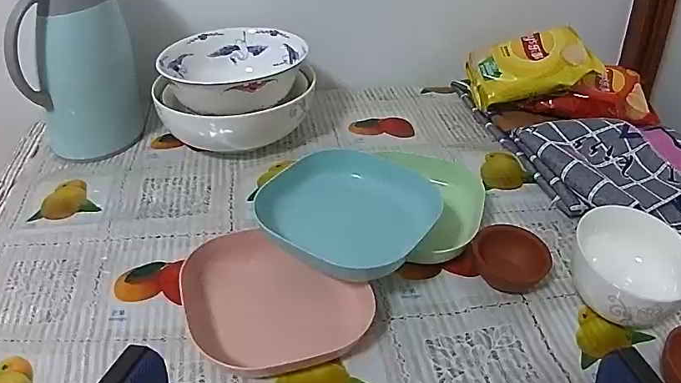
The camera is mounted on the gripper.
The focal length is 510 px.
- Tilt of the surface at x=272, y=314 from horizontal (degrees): 3
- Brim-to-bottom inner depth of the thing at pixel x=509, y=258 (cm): 1.8
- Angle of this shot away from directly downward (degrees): 53
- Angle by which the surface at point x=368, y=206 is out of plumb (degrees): 83
